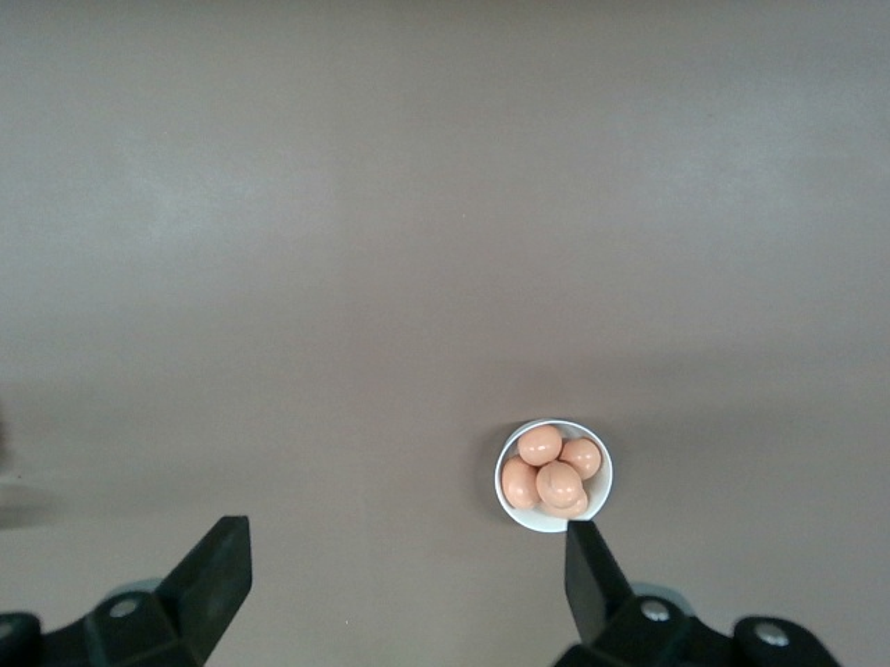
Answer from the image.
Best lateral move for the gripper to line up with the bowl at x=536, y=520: right.
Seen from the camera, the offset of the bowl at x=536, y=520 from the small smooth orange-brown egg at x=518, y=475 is 2 centimeters to the right, 5 centimeters down and 1 centimeter forward.
